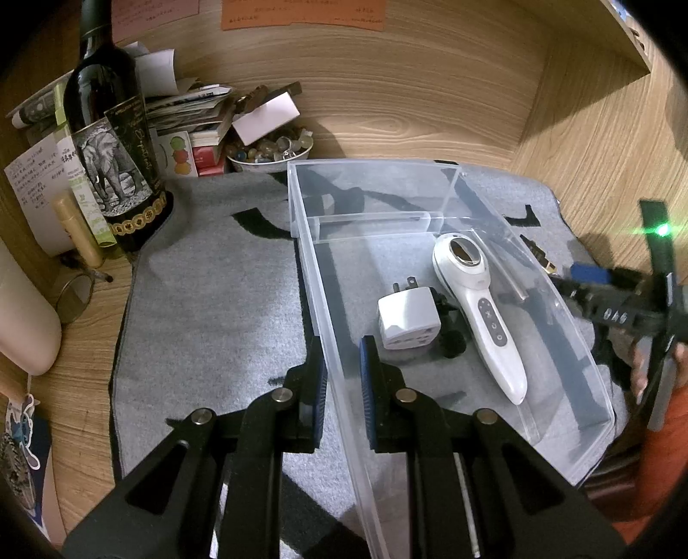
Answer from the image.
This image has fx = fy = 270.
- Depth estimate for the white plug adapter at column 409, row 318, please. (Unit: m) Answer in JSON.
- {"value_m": 0.155}
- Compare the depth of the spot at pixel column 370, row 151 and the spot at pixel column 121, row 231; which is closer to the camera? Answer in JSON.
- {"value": "spot at pixel column 121, row 231"}
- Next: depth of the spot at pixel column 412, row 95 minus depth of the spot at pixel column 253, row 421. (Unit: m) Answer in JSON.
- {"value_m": 0.249}
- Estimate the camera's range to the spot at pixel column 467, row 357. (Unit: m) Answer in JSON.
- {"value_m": 0.181}
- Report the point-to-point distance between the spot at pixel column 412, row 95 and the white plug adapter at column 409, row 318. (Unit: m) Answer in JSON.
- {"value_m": 0.339}
